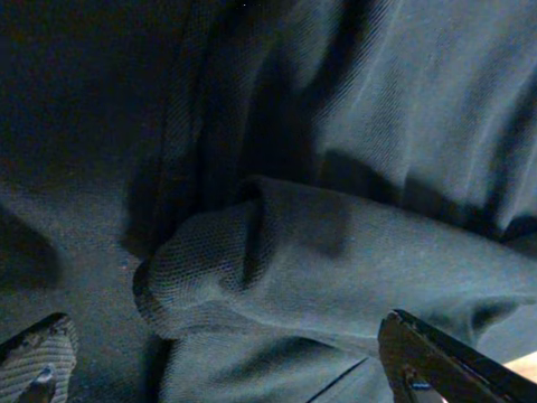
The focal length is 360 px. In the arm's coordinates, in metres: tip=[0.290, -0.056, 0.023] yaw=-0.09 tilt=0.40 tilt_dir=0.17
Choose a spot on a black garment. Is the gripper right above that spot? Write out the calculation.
Black garment: pixel (90, 115)
Going straight down, the gripper lands at: (211, 307)
Offset right in the image ~ -0.027 m
Offset up in the image ~ 0.053 m
Image right, in the arm's axes = (cos(yaw), sin(yaw)) = (cos(-0.09), sin(-0.09)) = (0.996, -0.090)
Image up, in the arm's axes = (-sin(yaw), cos(yaw)) = (0.090, 0.996)
Move = offset right * image right + offset up * image up = -0.027 * (0.996, -0.090) + 0.053 * (0.090, 0.996) = (-0.022, 0.055) m
Target = tip + move = (0.290, -0.056) + (-0.022, 0.055) = (0.268, -0.001) m
Distance to move = sqrt((-0.022)**2 + 0.055**2) = 0.059 m
Lined up (within 0.02 m)? 0.059 >= 0.02, so no
